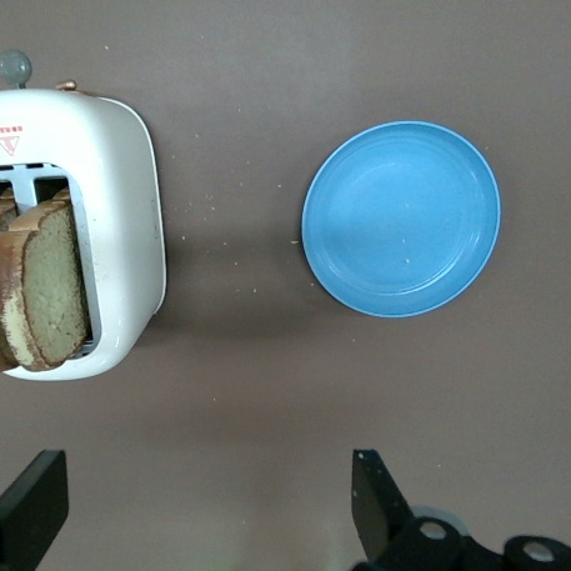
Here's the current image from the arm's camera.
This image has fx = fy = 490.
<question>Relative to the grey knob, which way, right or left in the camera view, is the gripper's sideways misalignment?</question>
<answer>Right.</answer>
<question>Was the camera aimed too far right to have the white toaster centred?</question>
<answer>Yes.</answer>
